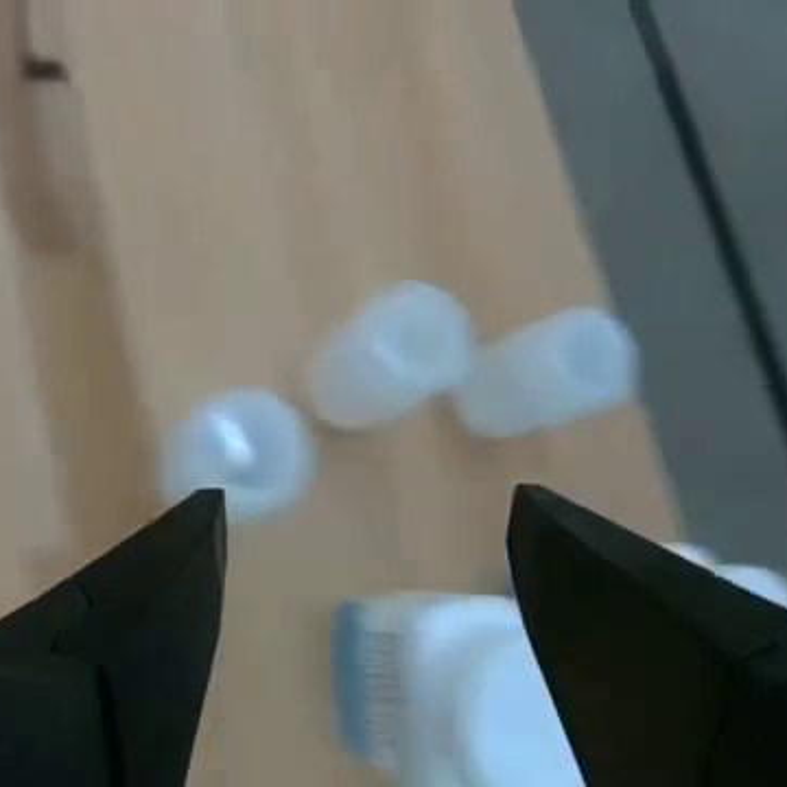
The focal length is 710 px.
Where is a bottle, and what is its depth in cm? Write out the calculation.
Position in the image: (392, 359)
Edge pixels: (361, 307), (414, 404)
Span in pixels = √((414 − 361)² + (404 − 307)²) = 111 px
Real span ≈ 3.1 cm
Depth = focal length × real span / span in pixels = 710 × 3.1 / 111 = 19.8 cm
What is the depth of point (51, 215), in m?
0.379
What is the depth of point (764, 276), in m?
1.833
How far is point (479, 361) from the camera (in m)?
0.237
